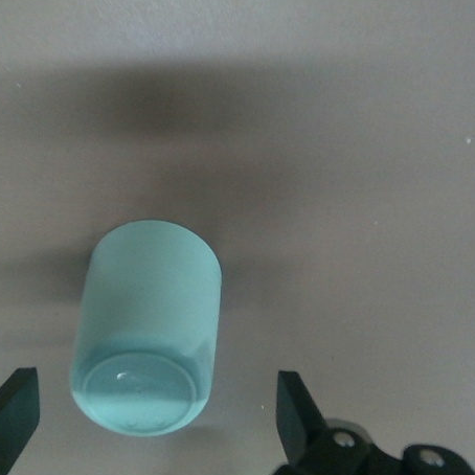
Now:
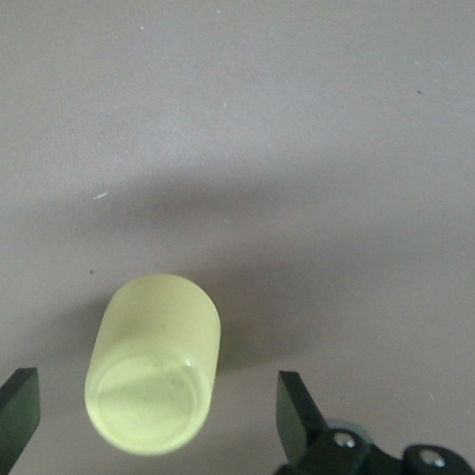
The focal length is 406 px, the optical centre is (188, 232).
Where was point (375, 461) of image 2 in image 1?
on the gripper
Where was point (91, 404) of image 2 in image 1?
moved
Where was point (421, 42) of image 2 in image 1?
out of view
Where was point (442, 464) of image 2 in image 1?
on the gripper
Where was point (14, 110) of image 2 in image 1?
out of view
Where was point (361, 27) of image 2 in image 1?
out of view
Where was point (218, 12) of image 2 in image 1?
out of view
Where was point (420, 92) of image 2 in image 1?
out of view
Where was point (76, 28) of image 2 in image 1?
out of view
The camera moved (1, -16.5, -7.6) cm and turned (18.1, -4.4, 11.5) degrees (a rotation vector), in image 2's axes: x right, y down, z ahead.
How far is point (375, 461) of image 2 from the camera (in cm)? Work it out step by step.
In image 1: it moves with the camera, so can't triangulate
Estimated depth ~ 10.1 cm
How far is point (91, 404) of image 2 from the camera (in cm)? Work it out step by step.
In image 1: it moved, so can't triangulate
Estimated depth ~ 17.7 cm
